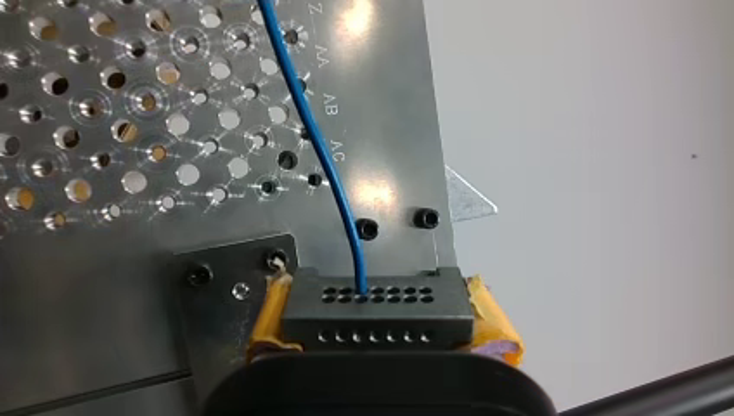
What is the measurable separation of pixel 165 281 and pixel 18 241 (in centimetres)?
5.4

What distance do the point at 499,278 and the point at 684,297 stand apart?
5.33 inches

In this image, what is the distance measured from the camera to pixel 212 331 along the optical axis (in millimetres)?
213

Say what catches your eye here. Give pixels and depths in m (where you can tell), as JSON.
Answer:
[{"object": "blue cable", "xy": [315, 130]}, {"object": "perforated table", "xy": [104, 111], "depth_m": 0.200}, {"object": "black connector", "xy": [378, 304], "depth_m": 0.111}]

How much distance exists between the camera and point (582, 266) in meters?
0.32

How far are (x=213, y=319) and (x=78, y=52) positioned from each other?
0.11 m

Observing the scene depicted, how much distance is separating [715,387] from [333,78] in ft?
1.04

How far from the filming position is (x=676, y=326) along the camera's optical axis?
13.44 inches

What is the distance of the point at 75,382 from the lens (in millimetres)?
204

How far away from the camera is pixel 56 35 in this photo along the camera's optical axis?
0.19 meters

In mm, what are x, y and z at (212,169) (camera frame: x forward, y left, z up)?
(213, 64, 22)

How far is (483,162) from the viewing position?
0.954 ft

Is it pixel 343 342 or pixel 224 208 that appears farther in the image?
pixel 224 208

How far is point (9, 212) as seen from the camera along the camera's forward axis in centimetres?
19.4

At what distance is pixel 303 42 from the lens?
220 mm

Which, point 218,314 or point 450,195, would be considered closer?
point 218,314

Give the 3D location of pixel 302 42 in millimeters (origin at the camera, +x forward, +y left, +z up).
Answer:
(220, 28, 76)
